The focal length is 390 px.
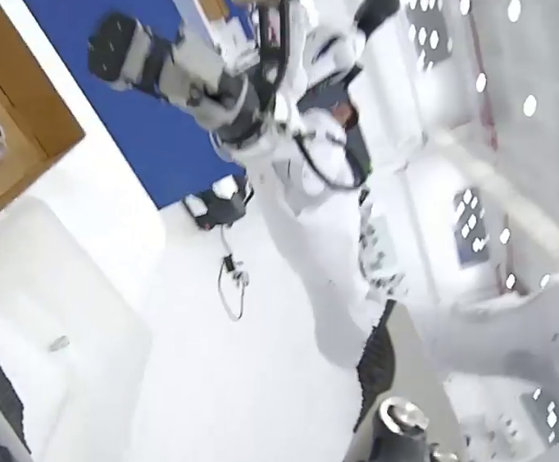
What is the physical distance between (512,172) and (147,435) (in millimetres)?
7854

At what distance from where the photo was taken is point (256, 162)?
0.435 meters

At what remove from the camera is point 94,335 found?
436 millimetres

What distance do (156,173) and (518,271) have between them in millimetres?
7605

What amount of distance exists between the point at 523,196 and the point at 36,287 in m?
8.176

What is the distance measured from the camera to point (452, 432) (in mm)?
92

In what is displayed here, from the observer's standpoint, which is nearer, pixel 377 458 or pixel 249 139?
pixel 377 458

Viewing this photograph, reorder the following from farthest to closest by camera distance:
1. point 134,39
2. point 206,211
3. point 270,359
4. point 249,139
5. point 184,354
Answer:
1. point 270,359
2. point 206,211
3. point 184,354
4. point 249,139
5. point 134,39

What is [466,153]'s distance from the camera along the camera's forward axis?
7639 mm

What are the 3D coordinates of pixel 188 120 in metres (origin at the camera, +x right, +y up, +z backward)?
(-0.225, 0.279, -1.003)

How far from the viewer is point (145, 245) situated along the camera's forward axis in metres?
0.664

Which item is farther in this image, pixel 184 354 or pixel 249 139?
pixel 184 354

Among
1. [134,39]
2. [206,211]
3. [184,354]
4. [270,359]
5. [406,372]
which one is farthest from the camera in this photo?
[270,359]

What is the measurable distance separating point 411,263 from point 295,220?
728.9 cm

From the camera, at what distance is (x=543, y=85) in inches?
257.67

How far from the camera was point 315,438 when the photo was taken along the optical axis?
3.358 metres

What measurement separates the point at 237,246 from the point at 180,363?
1621 mm

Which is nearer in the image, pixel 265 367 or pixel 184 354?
pixel 184 354

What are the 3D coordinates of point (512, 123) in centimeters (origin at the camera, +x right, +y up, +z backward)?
(370.6, 169.9, -741.7)

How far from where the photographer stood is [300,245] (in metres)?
0.508

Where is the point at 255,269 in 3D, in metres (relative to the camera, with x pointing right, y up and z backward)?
(-0.212, -0.346, -3.586)

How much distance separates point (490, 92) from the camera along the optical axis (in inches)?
302.29

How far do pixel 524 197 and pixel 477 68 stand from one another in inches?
90.39
